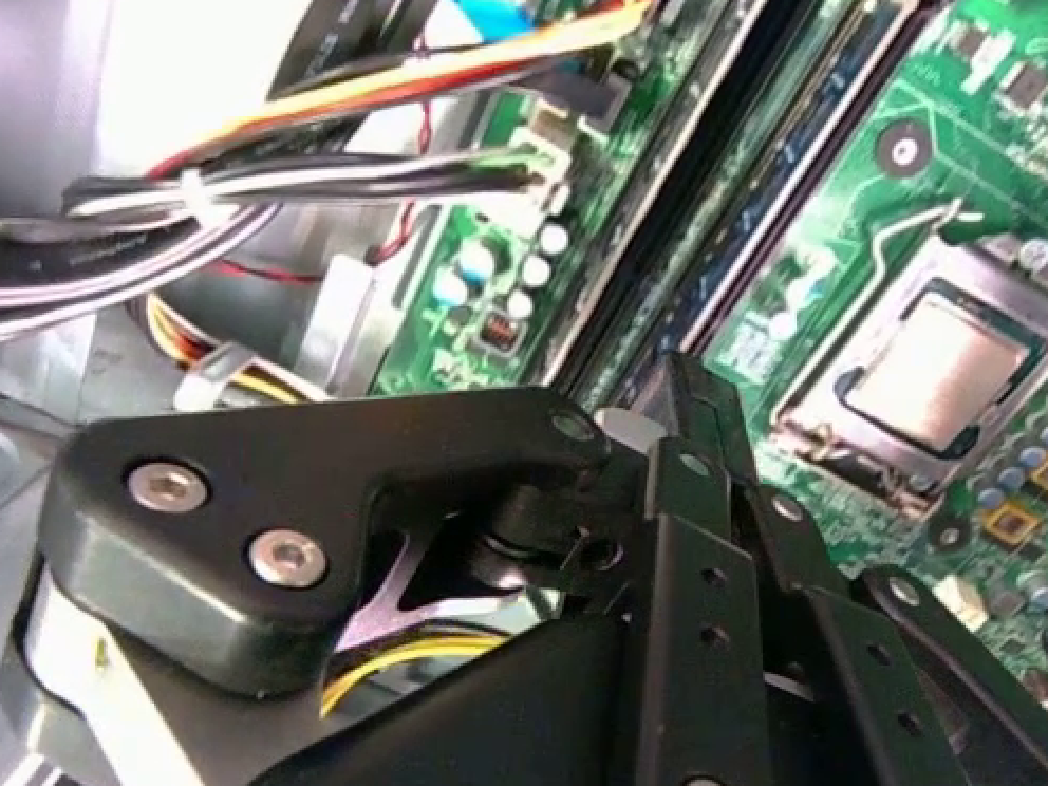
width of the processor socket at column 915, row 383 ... 6.5cm.
